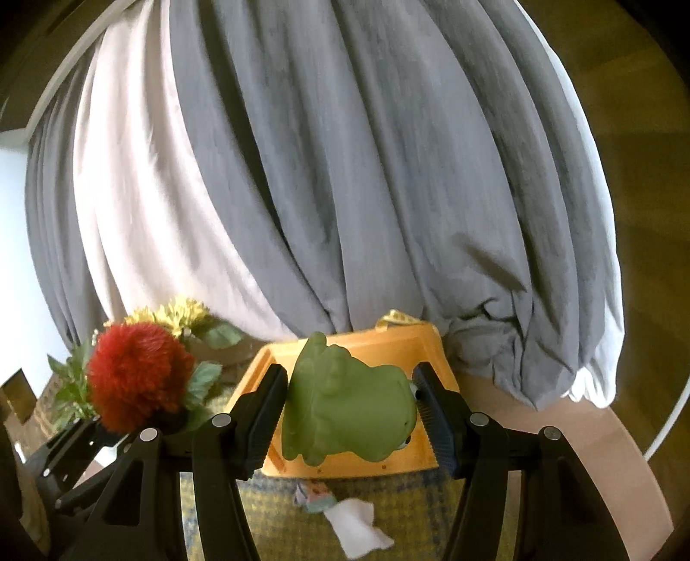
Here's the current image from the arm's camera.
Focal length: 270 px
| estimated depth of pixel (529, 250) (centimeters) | 31.9 |
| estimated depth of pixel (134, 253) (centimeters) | 45.9 |
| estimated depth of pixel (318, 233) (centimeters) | 44.8 |
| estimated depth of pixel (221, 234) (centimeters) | 52.8 |
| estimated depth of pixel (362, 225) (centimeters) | 39.8 |
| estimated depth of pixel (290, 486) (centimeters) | 31.5 |
